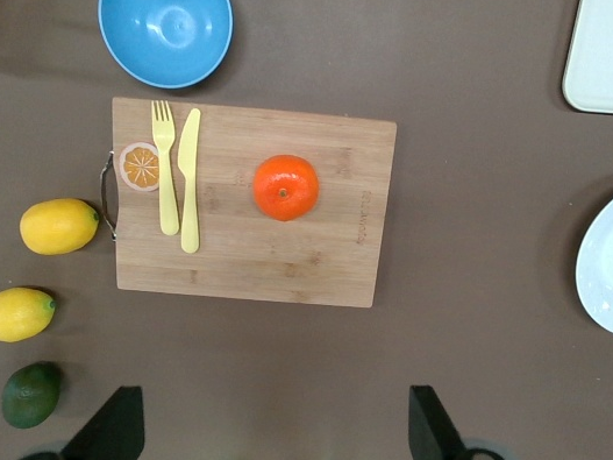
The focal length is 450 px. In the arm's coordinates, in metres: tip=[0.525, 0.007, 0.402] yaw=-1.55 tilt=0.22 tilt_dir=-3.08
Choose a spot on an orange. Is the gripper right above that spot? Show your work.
Orange: pixel (285, 188)
Going straight down, the gripper lands at: (293, 188)
Error right in the picture ≈ -0.008 m
Error up in the picture ≈ 0.001 m
Picture right, in the arm's axes = (cos(yaw), sin(yaw)) = (cos(-1.55), sin(-1.55)) = (0.021, -1.000)
Picture up, in the arm's axes = (-sin(yaw), cos(yaw)) = (1.000, 0.021)
Move = error right × picture right + error up × picture up = -0.008 × (0.021, -1.000) + 0.001 × (1.000, 0.021) = (0.001, 0.008) m
New position = tip + move = (0.525, 0.007) + (0.001, 0.008) = (0.526, 0.015) m
Distance to move = √(0.001² + 0.008²) = 0.008 m
Lined up (within 0.02 m)? 0.008 < 0.02, so yes
